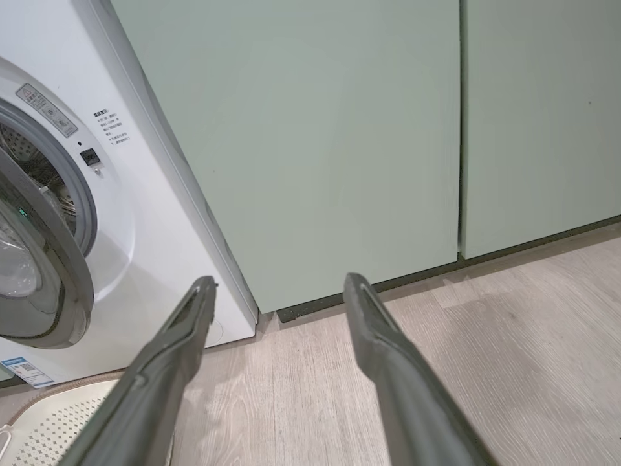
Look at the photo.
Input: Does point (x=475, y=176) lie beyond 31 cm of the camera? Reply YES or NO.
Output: YES
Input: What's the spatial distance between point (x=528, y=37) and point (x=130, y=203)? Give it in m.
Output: approx. 0.622 m
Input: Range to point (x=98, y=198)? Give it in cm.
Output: approx. 47.7 cm
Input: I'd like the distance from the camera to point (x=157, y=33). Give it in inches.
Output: approx. 14.3 in
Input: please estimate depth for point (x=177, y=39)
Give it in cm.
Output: approx. 37.0 cm
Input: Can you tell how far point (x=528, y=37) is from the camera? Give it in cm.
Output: approx. 44.9 cm
